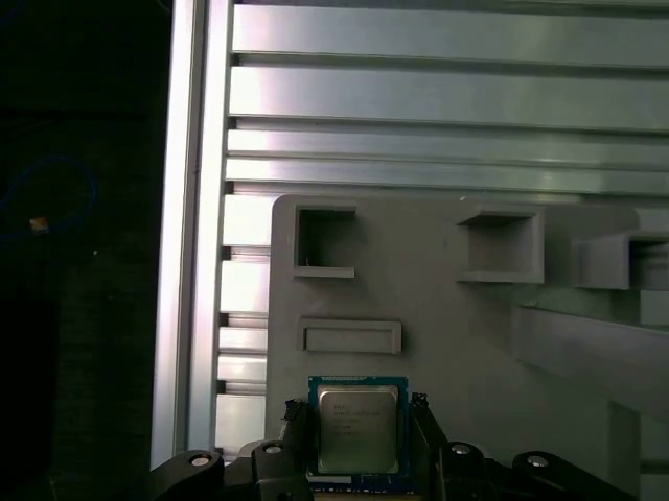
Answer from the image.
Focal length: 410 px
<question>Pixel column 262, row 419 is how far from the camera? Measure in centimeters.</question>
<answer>It's about 24.4cm away.</answer>
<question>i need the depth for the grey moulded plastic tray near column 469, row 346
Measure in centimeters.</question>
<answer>Somewhere near 23.9cm.</answer>
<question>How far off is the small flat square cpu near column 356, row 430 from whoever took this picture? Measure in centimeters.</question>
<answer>The small flat square cpu near column 356, row 430 sits about 14.3cm away.</answer>
